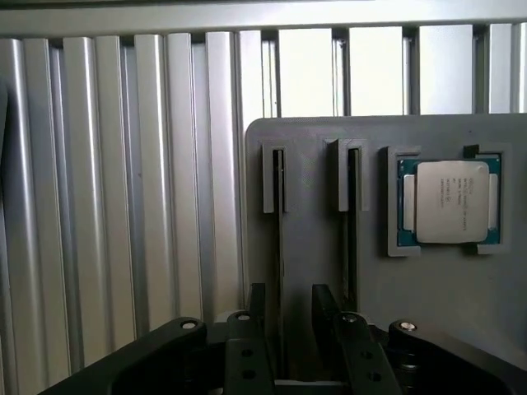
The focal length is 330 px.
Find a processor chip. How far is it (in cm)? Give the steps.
Pixel: (453, 187)
Edge pixels: (452, 161), (452, 243)
Size in pixels = 243 - 161 = 82 px
Actual size ≈ 4.2 cm
Depth = focal length · actual size / size in pixels = 330 · 4.2 / 82 = 16.9 cm
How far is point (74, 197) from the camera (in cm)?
19.2
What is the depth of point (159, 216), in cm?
19.2
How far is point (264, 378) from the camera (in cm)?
7.5
